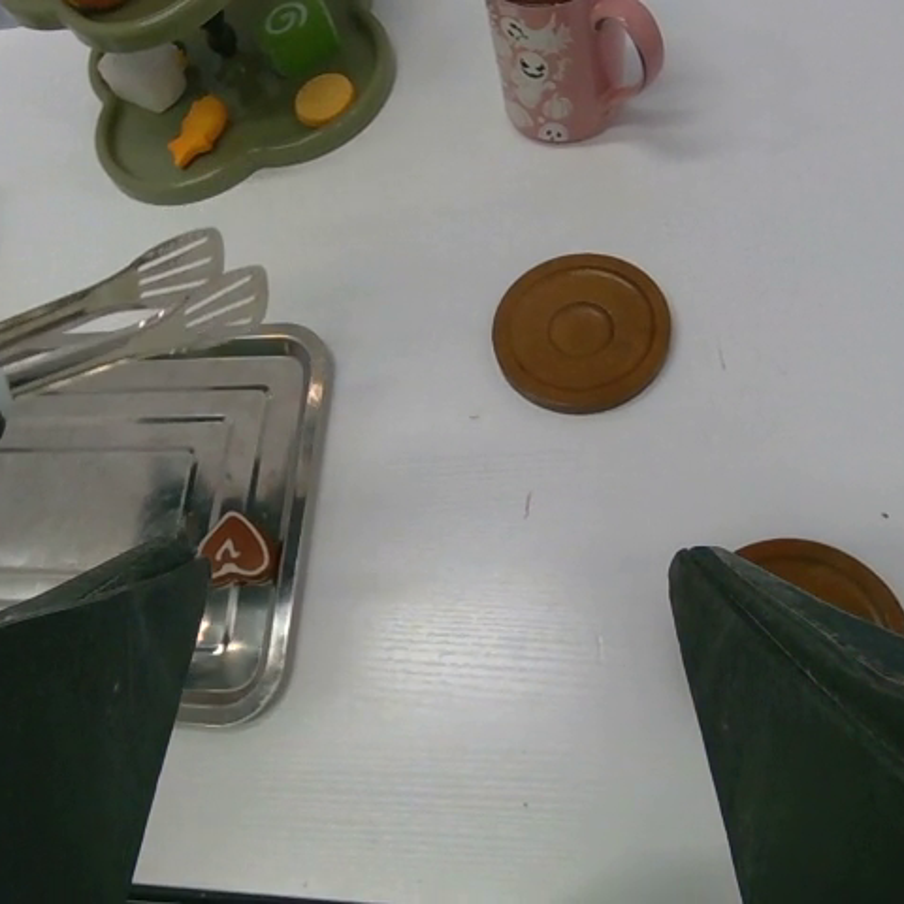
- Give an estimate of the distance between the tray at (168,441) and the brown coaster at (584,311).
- Around 28.4cm.
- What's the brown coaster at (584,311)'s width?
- Somewhere near 10.6cm.
